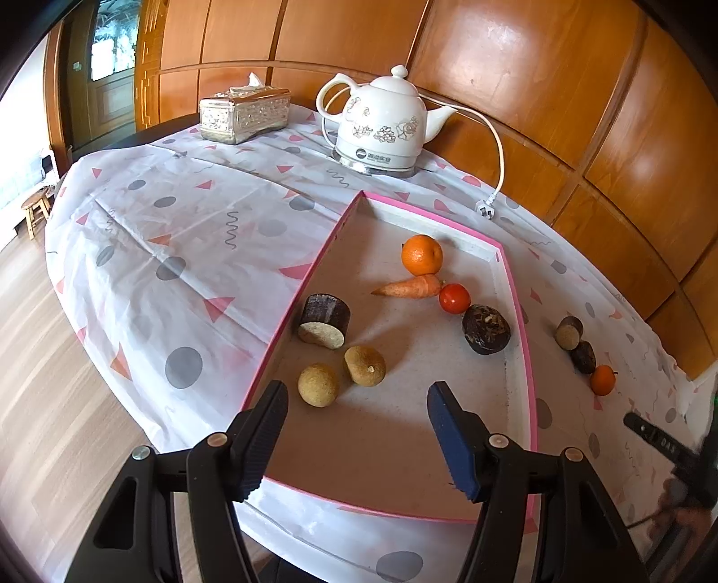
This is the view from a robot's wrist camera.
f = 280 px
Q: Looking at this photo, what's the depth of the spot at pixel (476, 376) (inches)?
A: Roughly 8.1 inches
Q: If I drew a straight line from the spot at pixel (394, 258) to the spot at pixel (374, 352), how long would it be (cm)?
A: Roughly 13.0 centimeters
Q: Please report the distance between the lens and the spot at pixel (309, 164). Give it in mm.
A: Roughly 384 millimeters
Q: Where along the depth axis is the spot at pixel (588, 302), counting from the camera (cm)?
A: Roughly 34.8 centimeters
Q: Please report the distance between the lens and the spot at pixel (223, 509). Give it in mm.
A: Roughly 45 millimeters
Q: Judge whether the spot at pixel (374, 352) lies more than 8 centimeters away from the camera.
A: Yes
